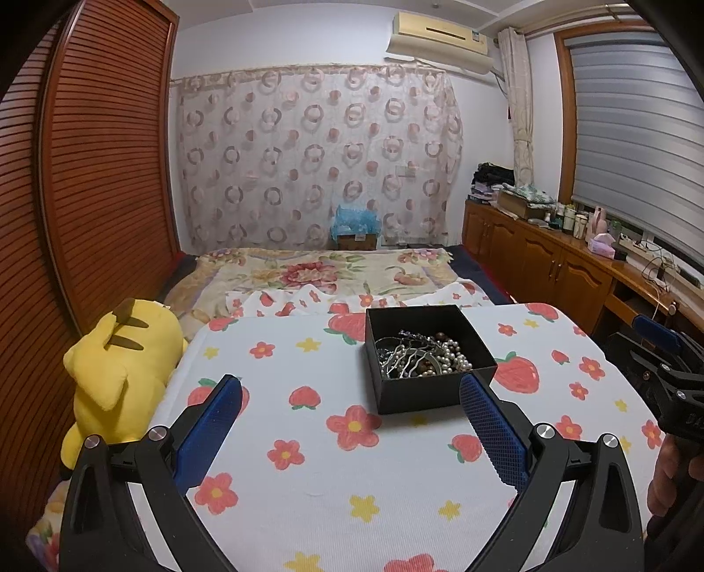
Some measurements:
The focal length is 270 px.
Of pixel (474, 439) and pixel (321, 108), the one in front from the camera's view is pixel (474, 439).
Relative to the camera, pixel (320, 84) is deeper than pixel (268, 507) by 1.4 metres.
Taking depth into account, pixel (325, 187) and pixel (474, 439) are 2.1 metres apart.
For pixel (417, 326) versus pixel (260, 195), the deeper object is pixel (260, 195).
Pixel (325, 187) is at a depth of 2.0 metres.
